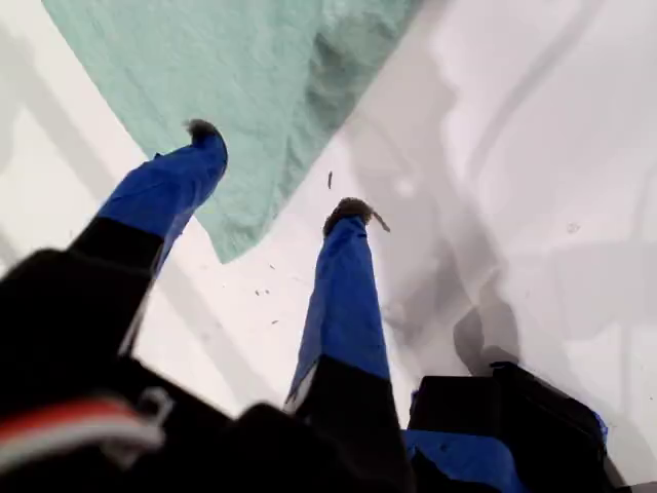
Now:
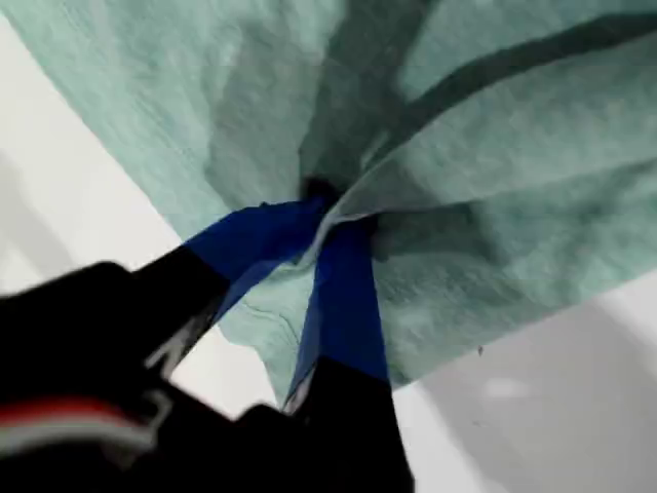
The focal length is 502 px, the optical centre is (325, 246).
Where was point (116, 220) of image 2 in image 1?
[85, 38]
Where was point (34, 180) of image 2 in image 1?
[34, 19]
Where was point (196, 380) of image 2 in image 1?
[130, 163]
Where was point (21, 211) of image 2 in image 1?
[21, 46]
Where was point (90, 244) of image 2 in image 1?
[66, 62]
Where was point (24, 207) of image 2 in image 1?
[23, 43]
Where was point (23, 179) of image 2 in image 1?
[27, 20]
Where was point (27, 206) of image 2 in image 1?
[26, 41]
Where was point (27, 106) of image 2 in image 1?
out of view
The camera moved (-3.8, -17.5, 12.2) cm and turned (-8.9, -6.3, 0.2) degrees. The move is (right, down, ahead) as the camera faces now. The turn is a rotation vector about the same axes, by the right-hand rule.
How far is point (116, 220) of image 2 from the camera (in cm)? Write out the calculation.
Same point in image 1: (85, 38)
Lens distortion: small
Corrected for the turn = (85, 38) rotated by (8.9, 6.3, -0.2) degrees = (133, -47)
Parallax in y = -47 - 220 = -267 px
Pixels from centre = -47 - 246 = -293 px
Depth = (focal length * move down - pixels from centre * move ahead) / parallax = (502 * (-17.5) - (-293) * 12.2) / (-267) = (-8785 - (-3574.6)) / (-267) = -5210.4 / (-267) = 19.5 cm
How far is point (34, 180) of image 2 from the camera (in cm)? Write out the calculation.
Same point in image 1: (34, 19)
Lens distortion: small
Corrected for the turn = (34, 19) rotated by (8.9, 6.3, -0.2) degrees = (82, -65)
Parallax in y = -65 - 180 = -245 px
Pixels from centre = -65 - 246 = -311 px
Depth = (focal length * move down - pixels from centre * move ahead) / parallax = (502 * (-17.5) - (-311) * 12.2) / (-245) = (-8785 - (-3794.2)) / (-245) = -4990.8 / (-245) = 20.4 cm
